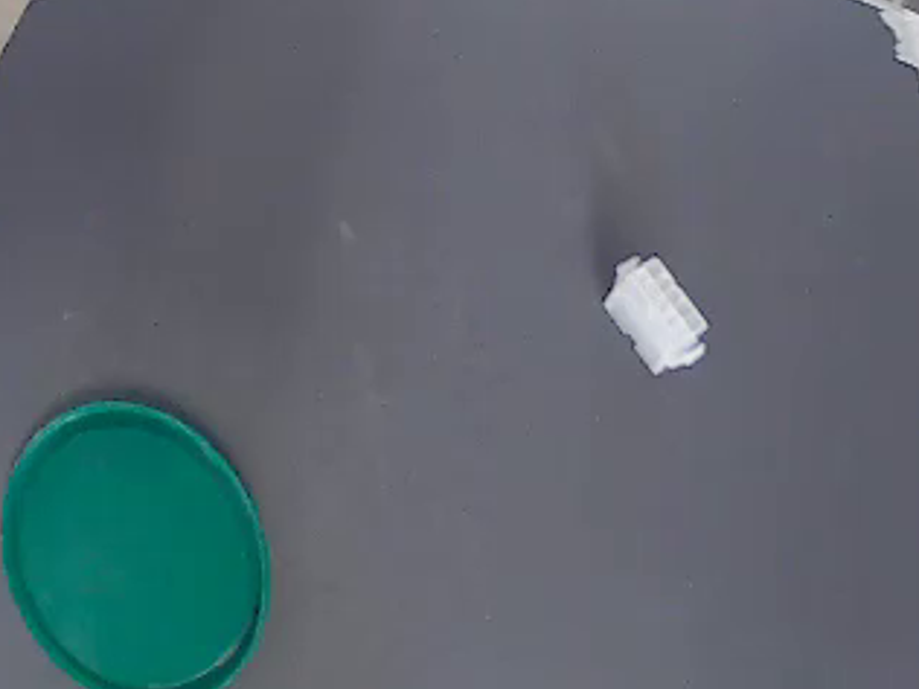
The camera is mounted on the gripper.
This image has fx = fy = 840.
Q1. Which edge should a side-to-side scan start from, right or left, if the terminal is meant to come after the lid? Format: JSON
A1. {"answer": "left"}

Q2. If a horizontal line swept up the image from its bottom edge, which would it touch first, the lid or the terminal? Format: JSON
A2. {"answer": "the lid"}

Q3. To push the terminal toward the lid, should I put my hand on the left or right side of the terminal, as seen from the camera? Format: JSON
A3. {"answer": "right"}

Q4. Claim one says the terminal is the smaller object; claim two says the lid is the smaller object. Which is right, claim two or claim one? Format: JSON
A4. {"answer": "claim one"}

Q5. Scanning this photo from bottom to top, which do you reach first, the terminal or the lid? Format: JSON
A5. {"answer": "the lid"}

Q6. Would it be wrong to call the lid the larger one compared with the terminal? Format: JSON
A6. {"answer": "no"}

